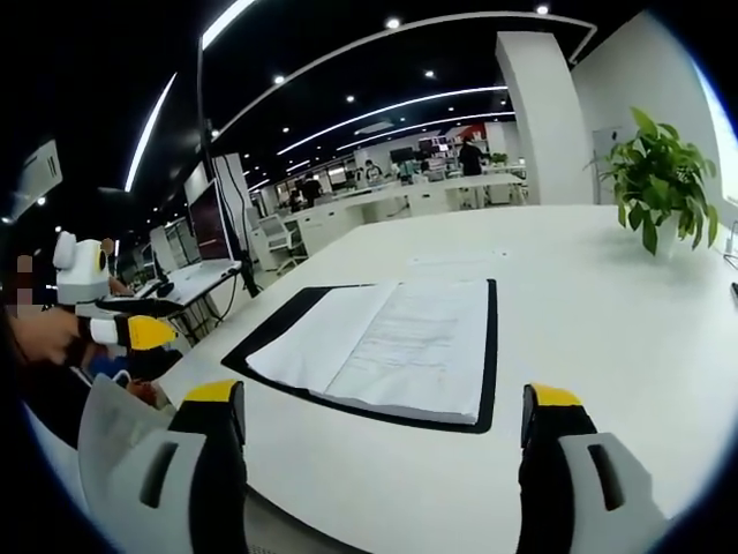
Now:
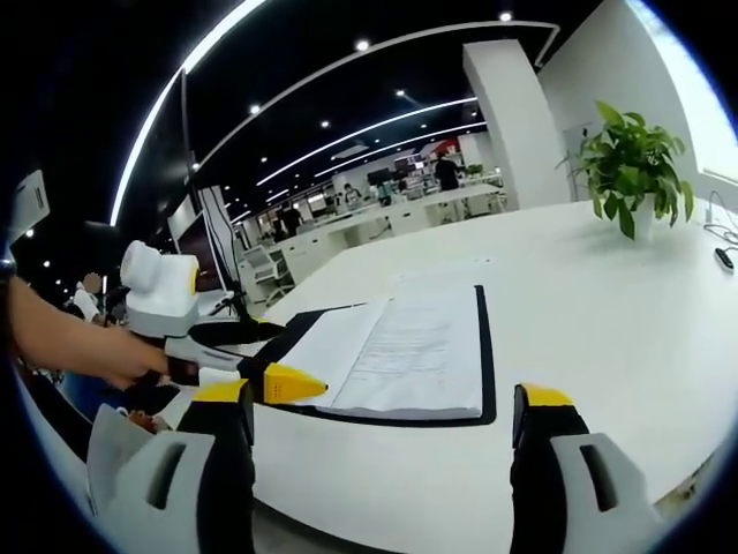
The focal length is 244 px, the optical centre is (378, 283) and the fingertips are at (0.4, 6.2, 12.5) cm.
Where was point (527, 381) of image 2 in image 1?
[536, 382]
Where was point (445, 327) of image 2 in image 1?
[452, 320]
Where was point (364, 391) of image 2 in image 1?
[361, 381]
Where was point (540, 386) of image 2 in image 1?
[549, 386]
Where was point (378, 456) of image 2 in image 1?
[368, 451]
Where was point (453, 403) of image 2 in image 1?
[450, 406]
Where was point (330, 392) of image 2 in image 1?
[325, 377]
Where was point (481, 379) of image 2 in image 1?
[481, 383]
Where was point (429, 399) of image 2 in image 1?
[426, 398]
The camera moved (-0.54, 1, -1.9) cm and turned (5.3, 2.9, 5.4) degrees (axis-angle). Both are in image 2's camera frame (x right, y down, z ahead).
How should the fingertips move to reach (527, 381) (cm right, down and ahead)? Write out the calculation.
Same point in image 1: (536, 382)
Lens distortion: too large to triangulate
Depth by eye ≈ 22.6 cm
Right of the camera ≈ 17.1 cm
Down from the camera ≈ 11.2 cm
From the fingertips = (right, down, depth) - fingertips = (17.1, 11.2, 22.6) - (0.4, 6.2, 12.5) = (16.7, 5.0, 10.1) cm
Would closing now pinch that exact spot? no
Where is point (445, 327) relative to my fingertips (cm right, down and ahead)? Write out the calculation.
Same point in image 1: (452, 320)
Lens distortion: small
Without the rotation = (452, 320) rotated by (-5.3, -2.9, -5.4) degrees = (444, 336)
Parallax in y = 336 - 327 = 9 px, too small to triangulate
Depth by eye ≈ 36.7 cm
Right of the camera ≈ 10.4 cm
Down from the camera ≈ 6.8 cm
From the fingertips = (right, down, depth) - fingertips = (10.4, 6.8, 36.7) - (0.4, 6.2, 12.5) = (10.0, 0.6, 24.2) cm
Would closing now pinch that exact spot? no
